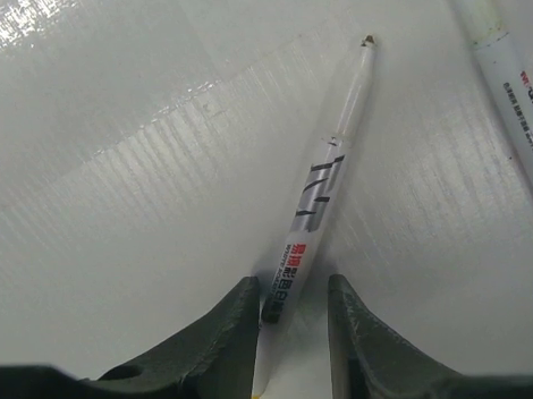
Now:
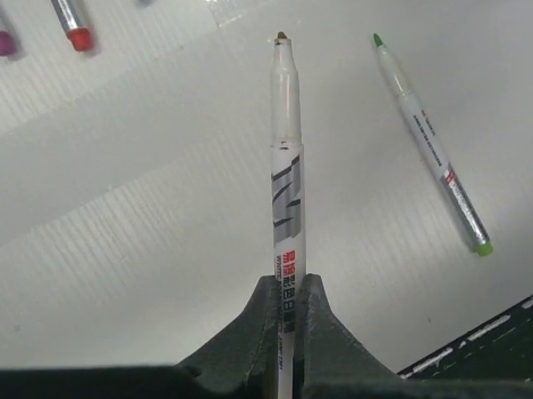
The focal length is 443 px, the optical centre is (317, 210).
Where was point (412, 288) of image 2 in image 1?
[476, 356]
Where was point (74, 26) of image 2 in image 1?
out of view
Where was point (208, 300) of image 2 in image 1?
hidden
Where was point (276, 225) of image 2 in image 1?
moved
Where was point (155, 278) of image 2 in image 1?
[90, 333]
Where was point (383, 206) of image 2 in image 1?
[437, 237]
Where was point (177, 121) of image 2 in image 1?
[83, 104]
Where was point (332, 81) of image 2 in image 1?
[349, 17]
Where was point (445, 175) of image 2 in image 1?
out of view
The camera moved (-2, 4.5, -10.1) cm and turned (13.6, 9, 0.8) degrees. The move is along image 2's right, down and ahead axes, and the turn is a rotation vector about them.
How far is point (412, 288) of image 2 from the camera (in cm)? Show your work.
Match in image 1: (476, 356)
Lens distortion: small
With the camera's turn undone = (476, 356) rotated by (-13.6, -9, -0.8) degrees = (417, 473)
Parallax in y = 473 - 288 = 185 px
Pixels from centre = 473 - 210 = 263 px
Depth = (focal length * move down - pixels from centre * move ahead) / parallax = (443 * 4.5 - 263 * (-10.1)) / 185 = (1993.5 - (-2656.3)) / 185 = 4649.8 / 185 = 25.1 cm
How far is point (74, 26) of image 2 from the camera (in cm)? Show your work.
Match in image 1: out of view, so can't triangulate
Estimated depth ~ 20.5 cm
